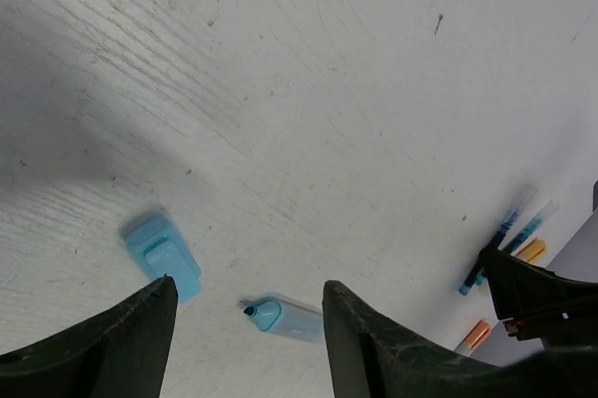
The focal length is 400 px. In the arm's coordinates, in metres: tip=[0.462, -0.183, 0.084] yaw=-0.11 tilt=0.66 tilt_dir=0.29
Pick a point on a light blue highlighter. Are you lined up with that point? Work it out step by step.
Light blue highlighter: at (158, 247)
Where the gripper would land if lowered vertically: (171, 209)
Gap right in the image ≈ -0.014 m
Gap up in the image ≈ -0.007 m
Image right, in the arm's axes = (cos(yaw), sin(yaw)) = (cos(-0.11), sin(-0.11)) = (0.994, -0.110)
Image up, in the arm's axes = (-sin(yaw), cos(yaw)) = (0.110, 0.994)
Move = gap right * image right + gap up * image up = -0.014 * (0.994, -0.110) + (-0.007) * (0.110, 0.994) = (-0.015, -0.005) m
Goal = tip + move = (0.462, -0.183) + (-0.015, -0.005) = (0.447, -0.188) m
Distance to move = sqrt((-0.015)^2 + (-0.005)^2) = 0.016 m
Lined up (within 0.02 m)? 0.016 < 0.02, so yes
